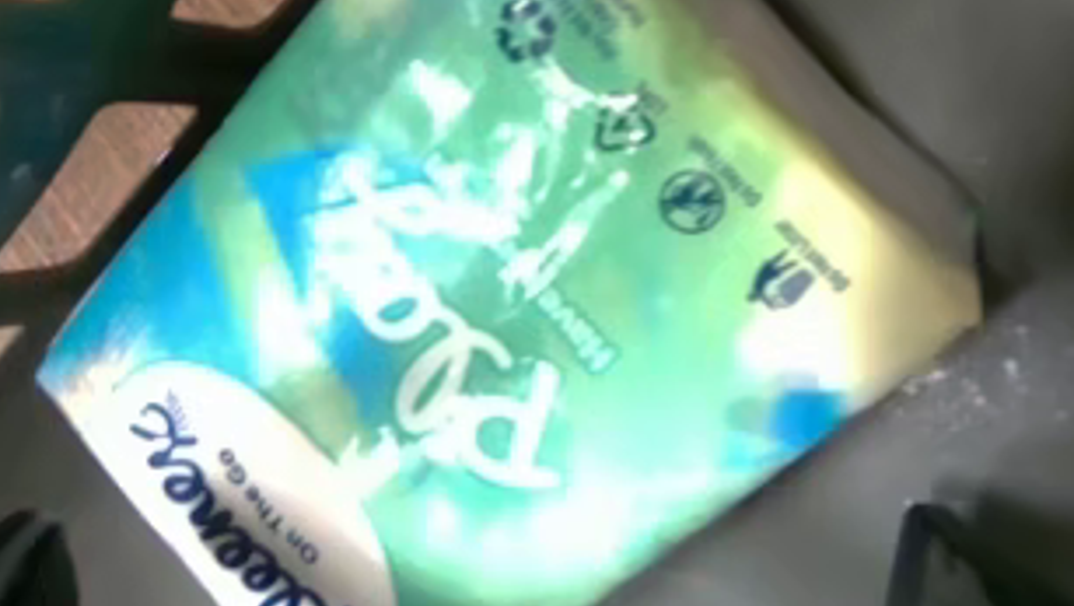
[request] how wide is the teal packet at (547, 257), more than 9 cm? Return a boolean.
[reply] False
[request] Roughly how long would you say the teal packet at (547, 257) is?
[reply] About 7.2 cm.
